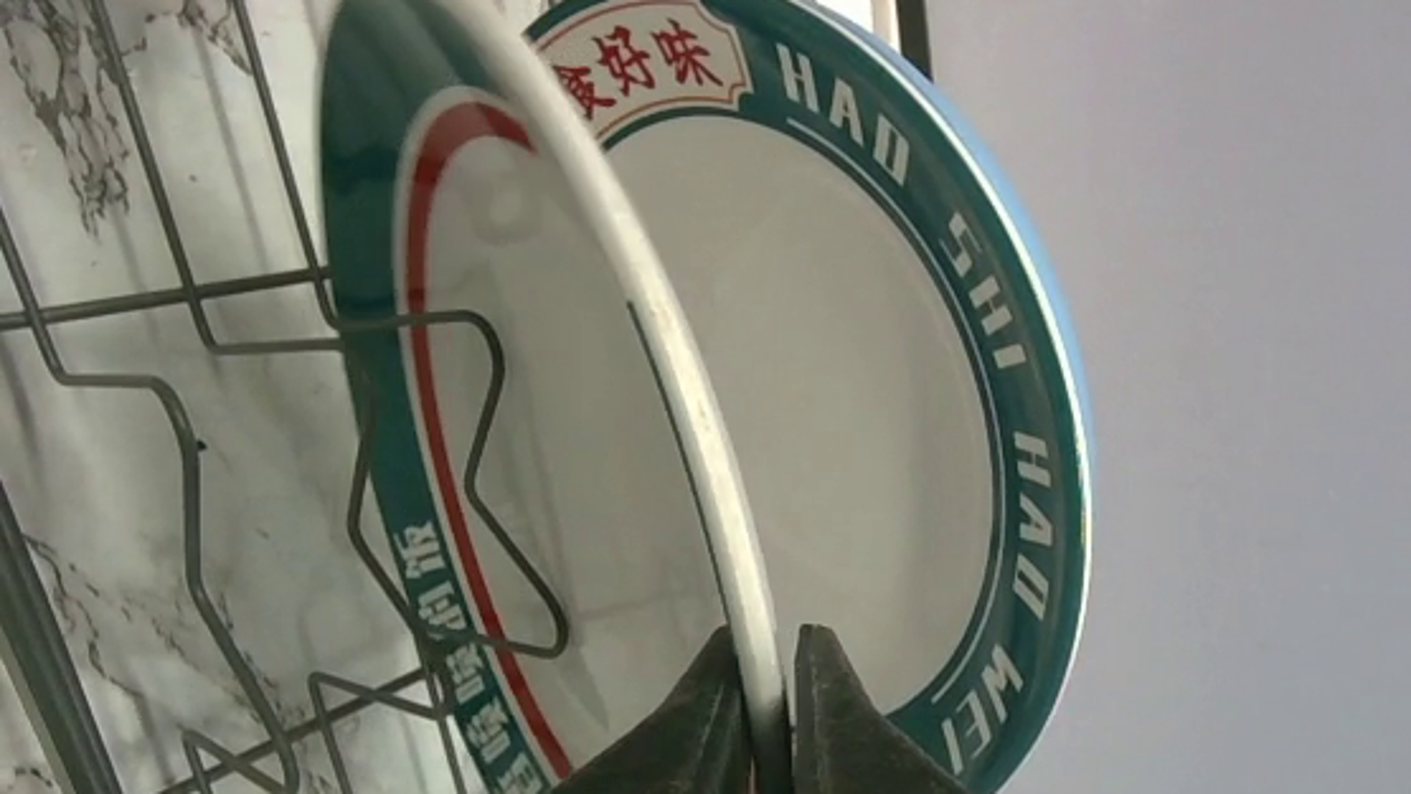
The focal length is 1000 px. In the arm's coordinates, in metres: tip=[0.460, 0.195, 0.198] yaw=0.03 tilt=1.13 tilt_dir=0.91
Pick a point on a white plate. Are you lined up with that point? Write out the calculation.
White plate: pixel (853, 260)
Spot straight below the gripper: (240, 560)
Error right in the image: about 0.053 m
Error up in the image: about 0.065 m
Image right, in the arm's axes = (cos(yaw), sin(yaw)) = (cos(0.03), sin(0.03)) = (1.000, 0.030)
Image up, in the arm's axes = (-sin(yaw), cos(yaw)) = (-0.030, 1.000)
Move = error right * image right + error up * image up = 0.053 * (1.000, 0.030) + 0.065 * (-0.030, 1.000) = (0.051, 0.067) m
New position = tip + move = (0.460, 0.195) + (0.051, 0.067) = (0.511, 0.262) m
Distance to move = sqrt(0.051^2 + 0.067^2) = 0.084 m
Lined up (within 0.02 m)? 0.084 >= 0.02, so no
